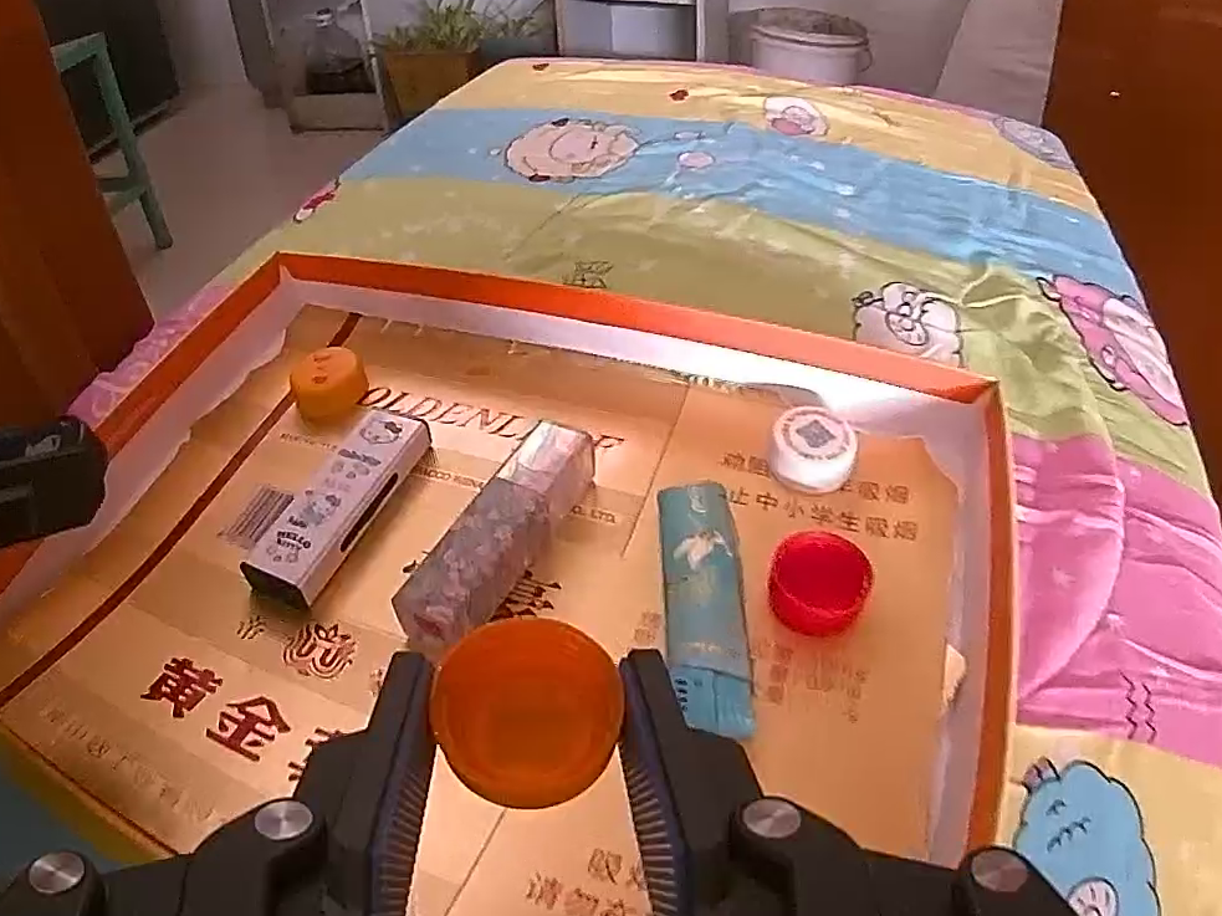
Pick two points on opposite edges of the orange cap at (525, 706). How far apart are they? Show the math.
Actual size ~ 3.0 cm
Endpoints: (501, 806), (548, 617)
Apparent size = sqrt((548 - 501)**2 + (806 - 617)**2) = 195 px
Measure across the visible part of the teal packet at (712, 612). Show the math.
Actual size ~ 2.2 cm
Endpoints: (663, 617), (745, 609)
Apparent size = sqrt((745 - 663)**2 + (617 - 609)**2) = 82 px
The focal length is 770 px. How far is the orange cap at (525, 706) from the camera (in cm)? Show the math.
Distance from the camera = focal length * actual size / apparent size = 770 * 3.0 / 195 = 11.8 cm
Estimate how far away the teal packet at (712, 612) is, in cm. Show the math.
Distance from the camera = focal length * actual size / apparent size = 770 * 2.2 / 82 = 20.7 cm
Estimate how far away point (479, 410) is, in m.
0.281
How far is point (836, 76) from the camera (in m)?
1.440
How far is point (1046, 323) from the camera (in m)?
0.293
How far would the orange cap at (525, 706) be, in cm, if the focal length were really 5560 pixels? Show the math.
Distance from the camera = focal length * actual size / apparent size = 5560 * 3.0 / 195 = 85.5 cm
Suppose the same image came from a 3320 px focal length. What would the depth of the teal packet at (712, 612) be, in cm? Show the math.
Distance from the camera = focal length * actual size / apparent size = 3320 * 2.2 / 82 = 89.1 cm
